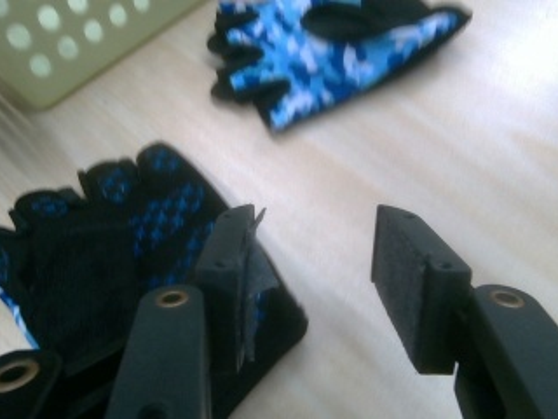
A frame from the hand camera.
Q1. Kindly provide the distance between the point at [302, 98] and the point at [532, 201]. (in centimeters) Use a full sentence.
A1. The distance separating the point at [302, 98] and the point at [532, 201] is roughly 10.8 cm.

Q2. If I'm looking through this camera, how far away is the point at [328, 332], in centimeters? Use a full sentence.
A2. Along the camera's viewing axis, the point at [328, 332] is 13.7 cm out.

Q3. How far back from the lens is the point at [485, 102], in centimeters? Use a full sentence.
A3. Seen from the camera, the point at [485, 102] lies at a depth of 18.2 cm.

Q4. Identify the one closer to the camera: the point at [532, 201] or the point at [442, 77]. Use a full sentence.
A4. In this photo, of the point at [532, 201] and the point at [442, 77], the one closer to the camera is the point at [532, 201].

Q5. Tell me the distance from the camera to the point at [436, 315]. (in centimeters) Use a full sentence.
A5. Along the camera's viewing axis, the point at [436, 315] is 7.2 cm out.

Q6. In this picture, how far from the camera is the point at [164, 236], in centimeters? Use a full sentence.
A6. The point at [164, 236] appears at a camera distance of 14.6 cm.

Q7. Measure the point at [164, 236] to the point at [485, 102], straight line. (in centimeters) Use a full sentence.
A7. The actual distance between the point at [164, 236] and the point at [485, 102] is close to 16.1 cm.

